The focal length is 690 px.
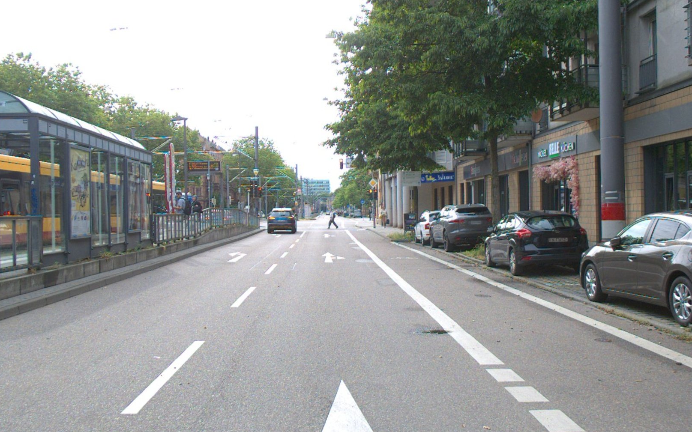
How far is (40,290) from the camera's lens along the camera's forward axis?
459 inches

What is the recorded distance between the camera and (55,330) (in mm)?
8634

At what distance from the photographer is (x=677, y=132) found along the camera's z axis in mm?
18144

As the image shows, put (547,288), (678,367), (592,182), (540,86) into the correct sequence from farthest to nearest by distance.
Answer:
(592,182) → (540,86) → (547,288) → (678,367)

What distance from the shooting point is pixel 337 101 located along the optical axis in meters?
37.9

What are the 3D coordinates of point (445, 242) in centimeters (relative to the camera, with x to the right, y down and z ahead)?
(375, 95, 2599)

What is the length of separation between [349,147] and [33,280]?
24440 mm

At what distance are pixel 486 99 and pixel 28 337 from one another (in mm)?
15344

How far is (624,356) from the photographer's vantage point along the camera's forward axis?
7175mm

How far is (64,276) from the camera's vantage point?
13099mm

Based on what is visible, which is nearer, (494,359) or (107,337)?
(494,359)

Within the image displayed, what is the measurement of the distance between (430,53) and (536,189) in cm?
1283

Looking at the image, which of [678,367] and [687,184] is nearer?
[678,367]

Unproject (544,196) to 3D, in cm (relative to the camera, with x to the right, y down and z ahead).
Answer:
(855, -80, 2973)

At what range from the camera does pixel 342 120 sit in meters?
36.4

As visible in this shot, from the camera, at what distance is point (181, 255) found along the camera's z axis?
21438mm

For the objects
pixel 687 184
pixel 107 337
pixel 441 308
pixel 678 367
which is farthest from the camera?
pixel 687 184

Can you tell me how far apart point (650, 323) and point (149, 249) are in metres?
14.0

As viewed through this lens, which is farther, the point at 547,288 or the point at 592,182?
the point at 592,182

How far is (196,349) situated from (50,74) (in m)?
75.2

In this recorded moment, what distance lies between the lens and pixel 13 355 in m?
7.10

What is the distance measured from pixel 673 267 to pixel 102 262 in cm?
1153

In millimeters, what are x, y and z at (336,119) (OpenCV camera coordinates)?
(-500, -4817, 36251)
